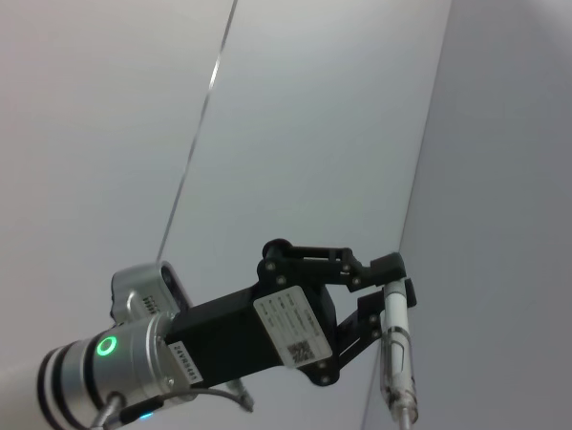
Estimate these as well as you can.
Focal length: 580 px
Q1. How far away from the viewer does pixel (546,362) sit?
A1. 59.9 centimetres

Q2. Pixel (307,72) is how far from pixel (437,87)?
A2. 23.1 centimetres

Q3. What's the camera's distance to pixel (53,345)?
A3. 71.7 centimetres

